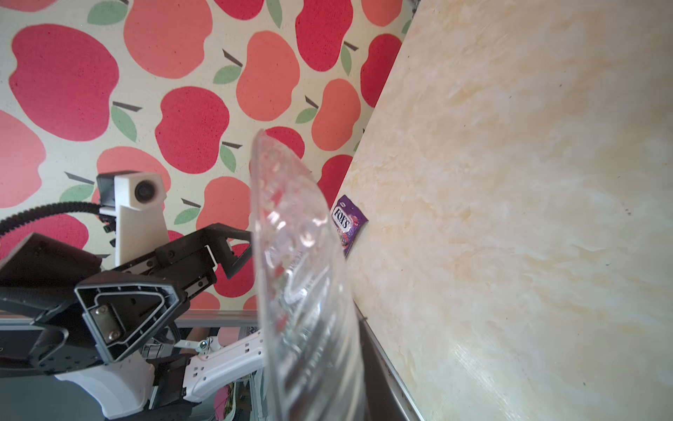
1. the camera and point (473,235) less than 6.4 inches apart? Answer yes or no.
No
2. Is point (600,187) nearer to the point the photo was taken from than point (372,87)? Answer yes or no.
Yes
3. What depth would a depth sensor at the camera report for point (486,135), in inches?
About 14.5 inches
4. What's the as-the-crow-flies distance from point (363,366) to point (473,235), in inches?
About 13.4 inches
